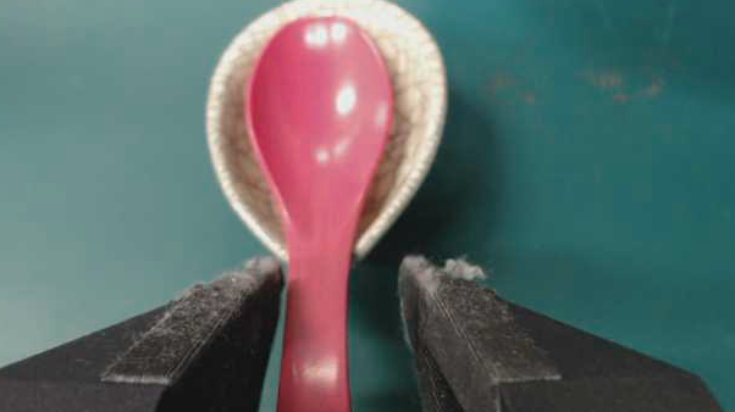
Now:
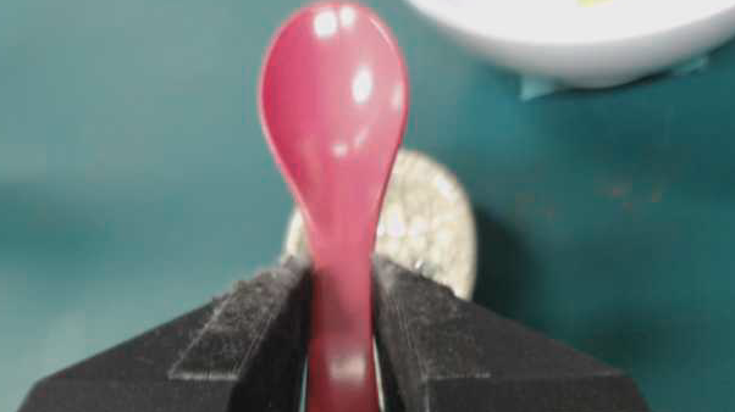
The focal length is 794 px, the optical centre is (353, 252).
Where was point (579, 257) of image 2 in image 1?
[561, 148]
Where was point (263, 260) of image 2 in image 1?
[181, 117]
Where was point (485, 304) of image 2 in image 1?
[446, 188]
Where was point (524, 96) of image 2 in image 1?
out of view
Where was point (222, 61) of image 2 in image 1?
out of view
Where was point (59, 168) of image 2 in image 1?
out of view
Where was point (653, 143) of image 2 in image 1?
[653, 37]
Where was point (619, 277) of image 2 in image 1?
[607, 173]
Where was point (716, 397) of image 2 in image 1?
[713, 313]
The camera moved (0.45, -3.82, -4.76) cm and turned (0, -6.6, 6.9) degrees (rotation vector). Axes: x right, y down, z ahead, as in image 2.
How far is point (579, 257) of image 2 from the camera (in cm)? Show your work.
Match in image 1: (561, 148)
Lens distortion: small
Without the rotation = (561, 148) rotated by (0, 6.6, -6.9) degrees = (647, 113)
Parallax in y = 113 − 257 = -144 px
Pixels from centre = 113 − 252 = -139 px
Depth = (focal length × move down − pixels from centre × move ahead) / parallax = (794 × (-3.82) − (-139) × (-4.76)) / (-144) = (-3033.08 − 661.64) / (-144) = -3694.72 / (-144) = 25.7 cm
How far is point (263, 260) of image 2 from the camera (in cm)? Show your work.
Match in image 1: (181, 117)
Lens distortion: small
Without the rotation = (181, 117) rotated by (0, 6.6, -6.9) degrees = (260, 135)
Parallax in y = 135 − 260 = -125 px
Pixels from centre = 135 − 252 = -117 px
Depth = (focal length × move down − pixels from centre × move ahead) / parallax = (794 × (-3.82) − (-117) × (-4.76)) / (-125) = (-3033.08 − 556.92) / (-125) = -3590 / (-125) = 28.7 cm
